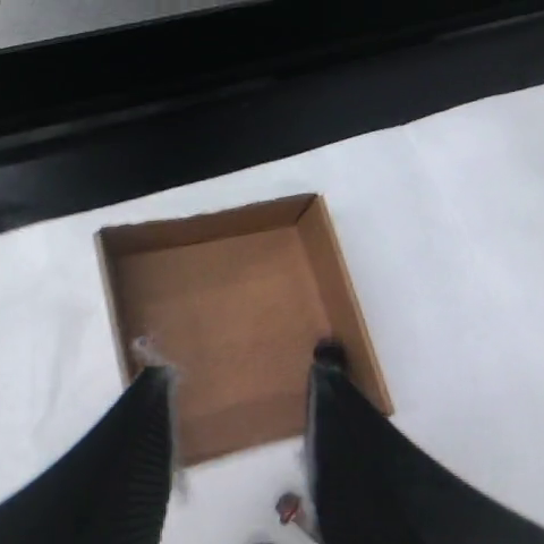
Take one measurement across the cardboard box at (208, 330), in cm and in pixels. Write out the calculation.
Real size ≈ 15.4 cm
Endpoints: (122, 352), (354, 293)
Apparent size = √((354 − 122)² + (352 − 293)²) = 239 px
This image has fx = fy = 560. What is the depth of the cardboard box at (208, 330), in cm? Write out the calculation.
Depth = focal length × real size ÷ apparent size = 560 × 15.4 ÷ 239 = 36.1 cm
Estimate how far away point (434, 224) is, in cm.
43.3
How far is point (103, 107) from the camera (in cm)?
43.4
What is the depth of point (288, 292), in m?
0.399
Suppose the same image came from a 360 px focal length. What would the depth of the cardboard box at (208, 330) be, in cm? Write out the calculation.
Depth = focal length × real size ÷ apparent size = 360 × 15.4 ÷ 239 = 23.2 cm
